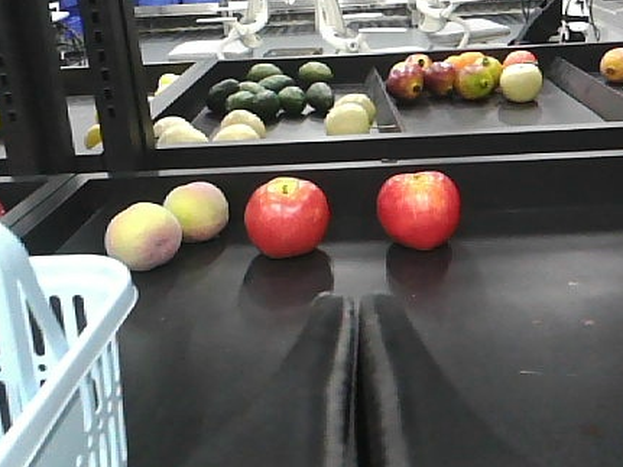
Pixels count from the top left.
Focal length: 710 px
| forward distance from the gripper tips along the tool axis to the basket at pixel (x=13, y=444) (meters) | 0.154 |
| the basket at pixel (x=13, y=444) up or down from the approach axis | down |
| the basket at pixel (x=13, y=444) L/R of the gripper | left |
